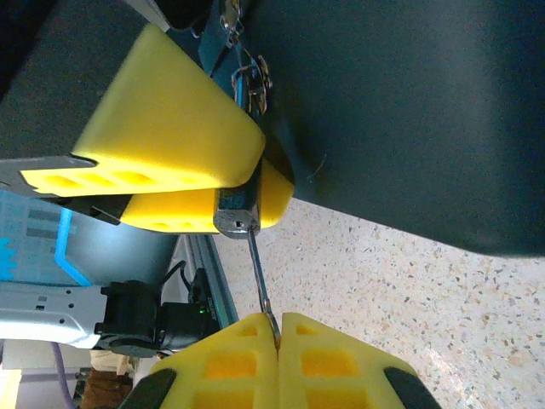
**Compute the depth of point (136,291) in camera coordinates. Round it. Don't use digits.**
Forty-three centimetres

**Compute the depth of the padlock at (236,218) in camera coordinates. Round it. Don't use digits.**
Nine centimetres

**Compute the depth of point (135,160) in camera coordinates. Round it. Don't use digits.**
Seven centimetres

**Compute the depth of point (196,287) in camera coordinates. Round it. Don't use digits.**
Fifty-four centimetres

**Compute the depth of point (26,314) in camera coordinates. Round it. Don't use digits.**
Thirty-six centimetres

